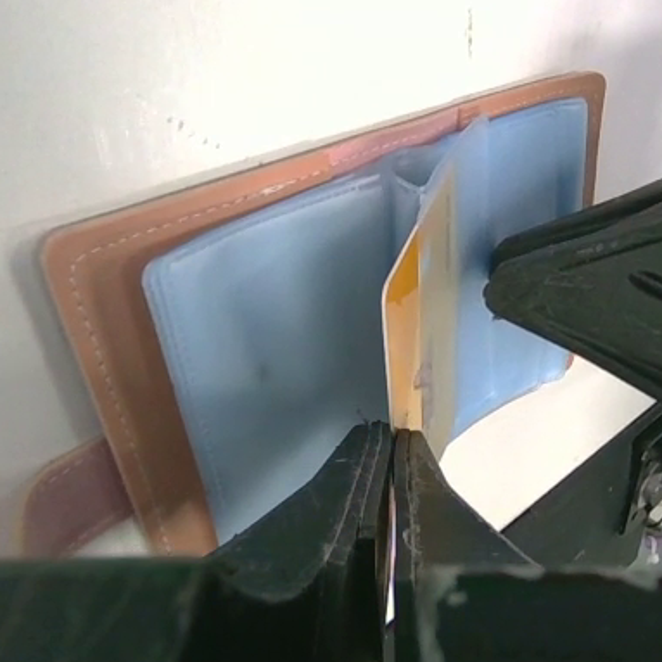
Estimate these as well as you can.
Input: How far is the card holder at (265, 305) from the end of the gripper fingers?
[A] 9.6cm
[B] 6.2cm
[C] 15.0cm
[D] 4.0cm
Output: D
